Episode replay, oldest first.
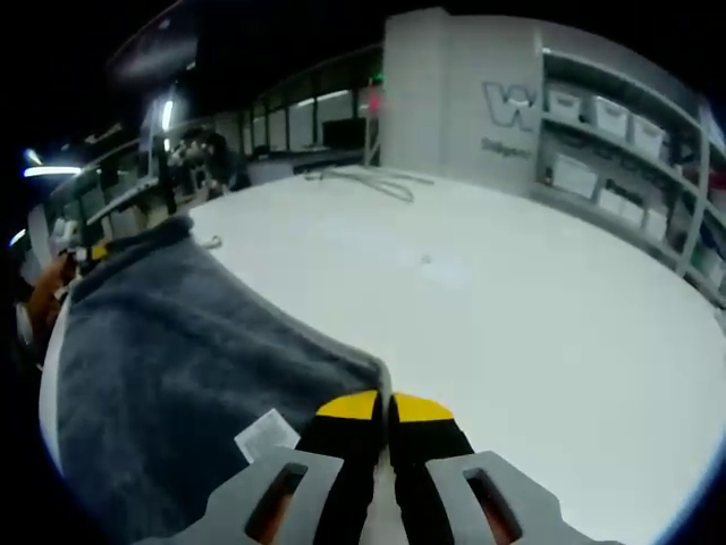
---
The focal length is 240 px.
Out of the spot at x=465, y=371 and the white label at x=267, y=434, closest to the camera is the white label at x=267, y=434.
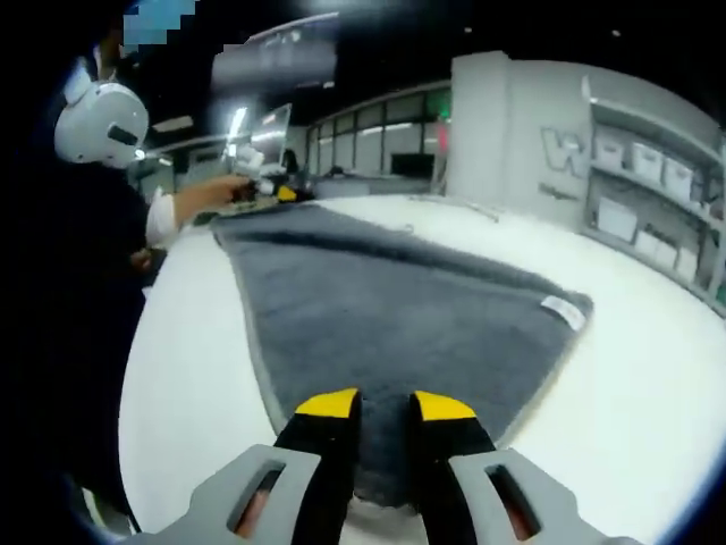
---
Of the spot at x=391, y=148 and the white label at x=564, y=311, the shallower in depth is the white label at x=564, y=311.
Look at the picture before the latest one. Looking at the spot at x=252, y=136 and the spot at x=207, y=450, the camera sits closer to the spot at x=207, y=450.
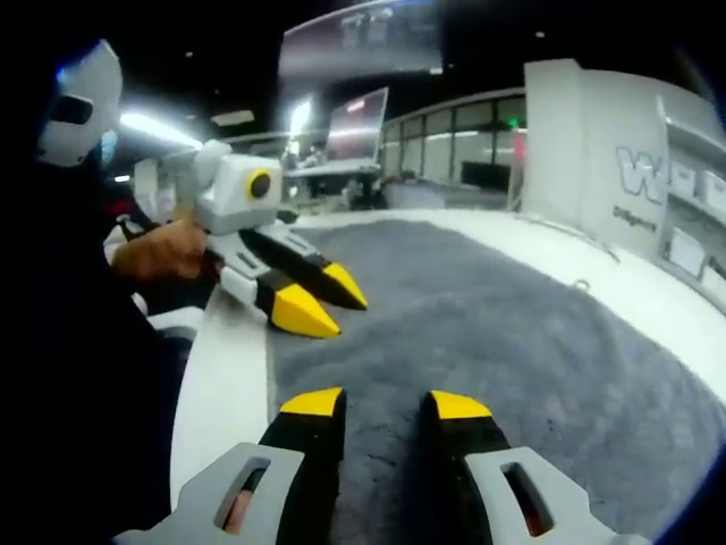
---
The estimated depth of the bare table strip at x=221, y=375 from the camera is 5.0 inches.
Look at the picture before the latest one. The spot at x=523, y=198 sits 88.2 inches from the camera.
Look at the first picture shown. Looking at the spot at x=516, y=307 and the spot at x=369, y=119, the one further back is the spot at x=369, y=119.
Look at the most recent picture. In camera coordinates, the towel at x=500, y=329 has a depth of 6.9 inches.
